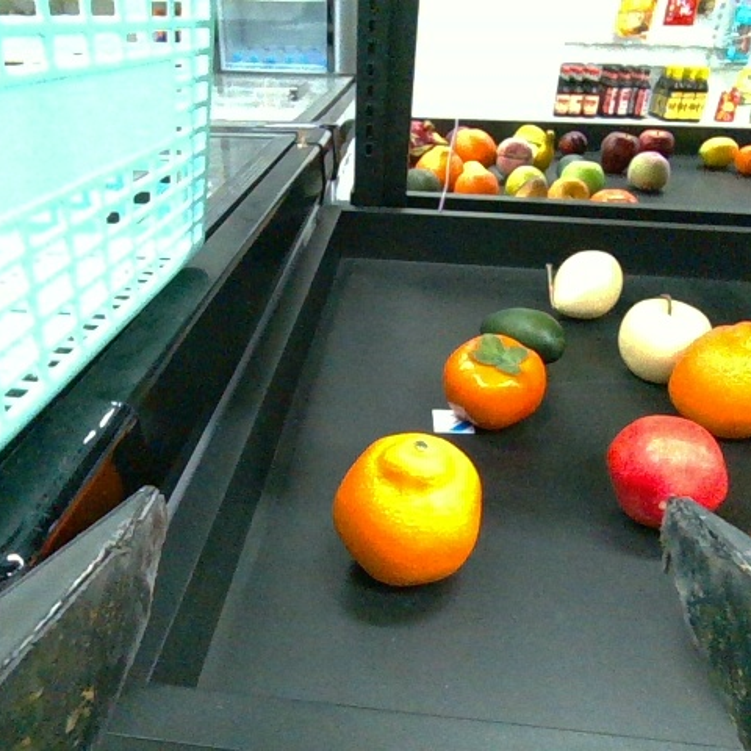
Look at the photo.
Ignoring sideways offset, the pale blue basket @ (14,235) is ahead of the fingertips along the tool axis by 15.4 cm.
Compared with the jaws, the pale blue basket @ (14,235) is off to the left.
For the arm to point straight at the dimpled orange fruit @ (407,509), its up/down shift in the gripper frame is 19.0 cm down.
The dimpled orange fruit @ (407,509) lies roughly 28.8 cm from the fingertips.
